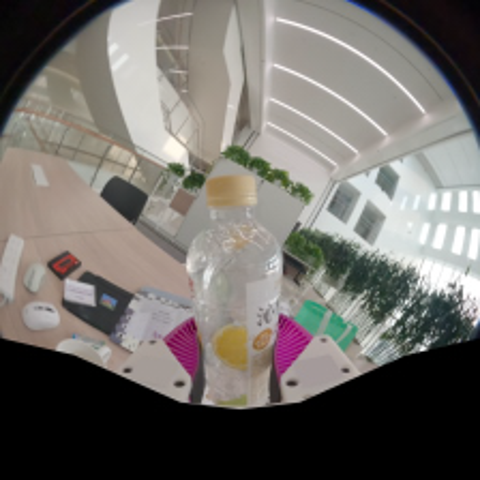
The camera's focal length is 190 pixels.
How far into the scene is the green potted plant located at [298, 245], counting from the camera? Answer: 300.5 cm
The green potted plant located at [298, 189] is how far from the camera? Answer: 297.6 cm
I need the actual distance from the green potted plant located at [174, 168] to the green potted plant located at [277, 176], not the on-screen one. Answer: 180.9 cm
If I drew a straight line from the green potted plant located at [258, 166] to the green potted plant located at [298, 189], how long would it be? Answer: 78.6 cm
